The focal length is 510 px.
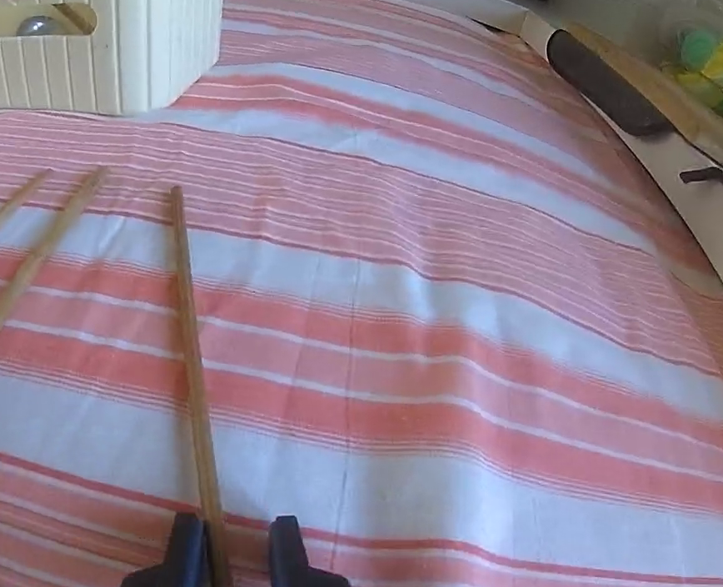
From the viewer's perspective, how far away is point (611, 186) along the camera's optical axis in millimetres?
350

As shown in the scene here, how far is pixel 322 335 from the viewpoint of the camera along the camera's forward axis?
169mm

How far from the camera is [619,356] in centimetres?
21.0

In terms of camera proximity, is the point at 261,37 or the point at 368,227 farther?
the point at 261,37

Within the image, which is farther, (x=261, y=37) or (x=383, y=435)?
(x=261, y=37)

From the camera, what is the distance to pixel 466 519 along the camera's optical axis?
0.133 metres

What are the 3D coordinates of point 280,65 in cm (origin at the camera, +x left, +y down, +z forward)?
(4.7, -16.1, 33.0)

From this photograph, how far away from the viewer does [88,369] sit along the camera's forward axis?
135 mm

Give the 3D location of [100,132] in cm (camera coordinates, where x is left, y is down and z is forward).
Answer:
(12.6, -8.8, 22.8)

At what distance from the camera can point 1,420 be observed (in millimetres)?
115

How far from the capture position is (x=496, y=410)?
0.542 feet

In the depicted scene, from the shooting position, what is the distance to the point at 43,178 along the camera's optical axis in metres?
0.194

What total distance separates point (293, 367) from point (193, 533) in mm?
67

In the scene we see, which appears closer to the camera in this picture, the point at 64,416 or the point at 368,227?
the point at 64,416

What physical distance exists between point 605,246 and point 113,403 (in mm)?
267

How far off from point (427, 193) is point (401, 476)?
153mm

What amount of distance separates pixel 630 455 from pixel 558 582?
0.067 metres

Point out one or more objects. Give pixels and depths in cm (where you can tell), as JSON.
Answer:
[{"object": "cream utensil box", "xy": [75, 9], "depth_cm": 20.2}, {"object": "tray", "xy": [659, 93]}]
